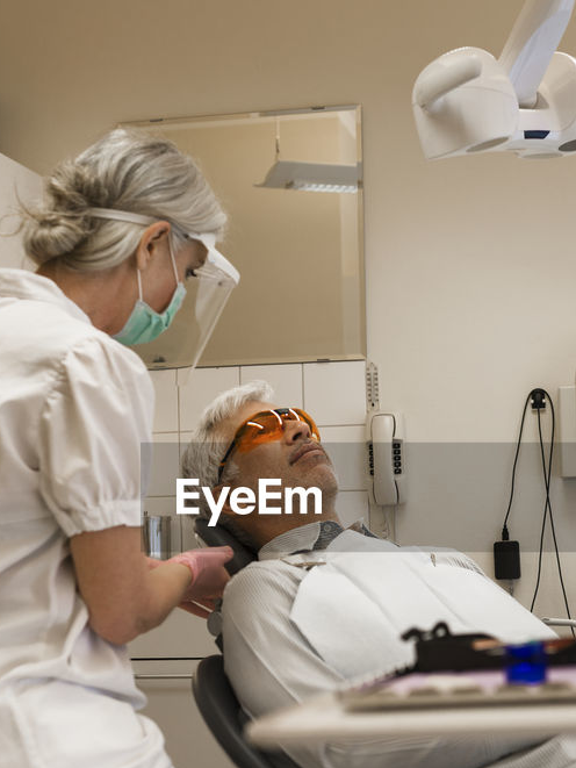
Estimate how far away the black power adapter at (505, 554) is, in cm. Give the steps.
Edge pixels: (505, 526), (507, 581)
True span parallel to the image plane ≈ 14.9 cm
Span in pixels = √((507 − 505)² + (581 − 526)²) = 55 px
Focal length ≈ 1170 px
Distance = focal length × true span ÷ span in pixels = 1170 × 14.9 ÷ 55 = 317.0 cm
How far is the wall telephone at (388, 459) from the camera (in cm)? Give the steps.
Edge pixels: (384, 411), (386, 507)
True span parallel to the image plane ≈ 25.8 cm
Span in pixels = √((386 − 384)² + (507 − 411)²) = 96 px
Distance = focal length × true span ÷ span in pixels = 1170 × 25.8 ÷ 96 = 314.4 cm
